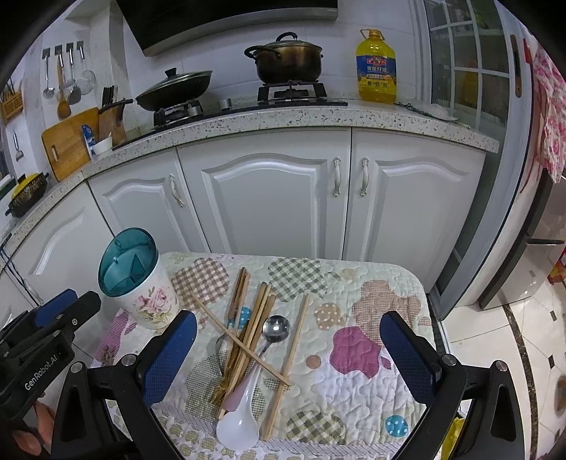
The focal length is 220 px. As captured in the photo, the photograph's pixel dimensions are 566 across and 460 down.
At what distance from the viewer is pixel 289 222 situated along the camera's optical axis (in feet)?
2.03

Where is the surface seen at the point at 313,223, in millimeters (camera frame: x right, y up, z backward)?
(80, 78, -618)

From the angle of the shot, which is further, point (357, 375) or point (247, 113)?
point (247, 113)

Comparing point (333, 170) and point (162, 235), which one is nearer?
point (333, 170)

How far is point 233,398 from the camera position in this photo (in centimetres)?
22.6

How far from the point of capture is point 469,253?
56.9 cm

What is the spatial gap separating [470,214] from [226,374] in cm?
82.6

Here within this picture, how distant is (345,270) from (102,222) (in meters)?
0.88

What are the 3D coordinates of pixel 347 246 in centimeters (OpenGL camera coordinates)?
(19.4, 1.4, -66.7)

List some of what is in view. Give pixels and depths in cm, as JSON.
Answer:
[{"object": "quilted patchwork cloth", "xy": [371, 282], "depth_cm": 35.8}, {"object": "fork", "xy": [221, 354], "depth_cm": 28.5}, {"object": "metal spoon", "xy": [277, 329], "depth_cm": 29.4}, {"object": "white plastic spoon", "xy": [239, 421], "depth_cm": 20.3}]

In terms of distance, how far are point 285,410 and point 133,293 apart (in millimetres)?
254

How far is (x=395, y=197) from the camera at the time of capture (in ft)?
1.75

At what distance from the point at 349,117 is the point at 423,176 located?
266 mm

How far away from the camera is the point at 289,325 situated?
0.31 meters

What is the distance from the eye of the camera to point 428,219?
0.57 meters

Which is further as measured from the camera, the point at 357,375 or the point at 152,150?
the point at 152,150

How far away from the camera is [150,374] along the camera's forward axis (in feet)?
0.20

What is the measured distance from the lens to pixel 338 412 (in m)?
0.21
